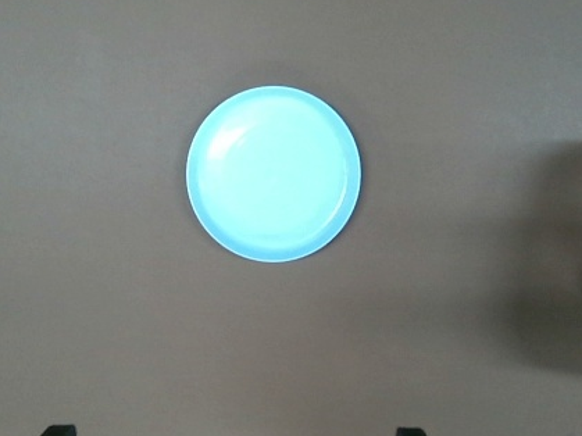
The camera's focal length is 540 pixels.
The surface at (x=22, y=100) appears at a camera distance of 23 in.
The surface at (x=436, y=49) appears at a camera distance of 23 in.
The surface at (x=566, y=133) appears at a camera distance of 23 in.
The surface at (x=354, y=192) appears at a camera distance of 23 in.
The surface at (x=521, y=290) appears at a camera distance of 24 in.
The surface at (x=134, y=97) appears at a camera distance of 23 in.
